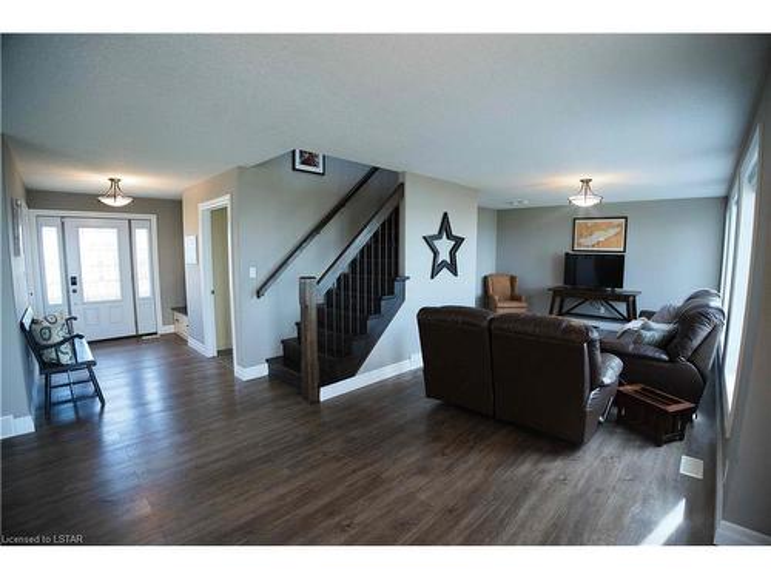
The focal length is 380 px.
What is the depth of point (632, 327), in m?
4.508
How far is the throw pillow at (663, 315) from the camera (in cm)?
468.4
